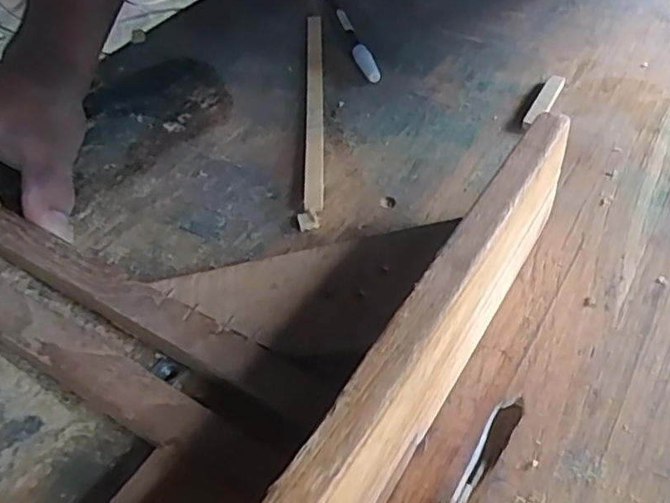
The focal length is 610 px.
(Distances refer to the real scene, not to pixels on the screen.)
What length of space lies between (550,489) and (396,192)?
0.17m

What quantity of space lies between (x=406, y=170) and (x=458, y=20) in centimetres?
17.8

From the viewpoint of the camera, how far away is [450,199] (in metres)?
0.32

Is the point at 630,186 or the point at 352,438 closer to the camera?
the point at 352,438

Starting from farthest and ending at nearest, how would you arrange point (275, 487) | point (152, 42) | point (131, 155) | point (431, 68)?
point (152, 42), point (431, 68), point (131, 155), point (275, 487)

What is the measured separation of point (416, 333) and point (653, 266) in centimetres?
15.2

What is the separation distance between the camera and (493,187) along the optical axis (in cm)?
23.5

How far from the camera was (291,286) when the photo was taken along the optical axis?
0.898ft

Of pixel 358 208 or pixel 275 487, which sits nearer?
pixel 275 487

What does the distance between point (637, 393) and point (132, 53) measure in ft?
1.29

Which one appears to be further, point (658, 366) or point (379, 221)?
point (379, 221)

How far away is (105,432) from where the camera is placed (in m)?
0.25

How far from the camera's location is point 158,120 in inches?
15.32

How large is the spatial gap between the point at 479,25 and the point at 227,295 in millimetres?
294

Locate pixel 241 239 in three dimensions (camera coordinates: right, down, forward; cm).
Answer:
(-4.7, -0.6, 31.5)

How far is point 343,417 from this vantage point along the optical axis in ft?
0.58

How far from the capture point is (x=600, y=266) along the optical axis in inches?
11.05

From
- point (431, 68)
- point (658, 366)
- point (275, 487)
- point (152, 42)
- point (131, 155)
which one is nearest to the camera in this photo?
point (275, 487)

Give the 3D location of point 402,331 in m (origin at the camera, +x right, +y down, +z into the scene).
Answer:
(0.022, 0.025, 0.196)

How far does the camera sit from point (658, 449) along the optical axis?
0.22 meters

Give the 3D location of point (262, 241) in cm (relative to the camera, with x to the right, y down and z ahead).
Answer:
(-3.6, -0.5, 31.3)

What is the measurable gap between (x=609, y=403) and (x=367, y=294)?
10.9 centimetres

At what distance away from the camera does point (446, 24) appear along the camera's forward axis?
1.463 feet
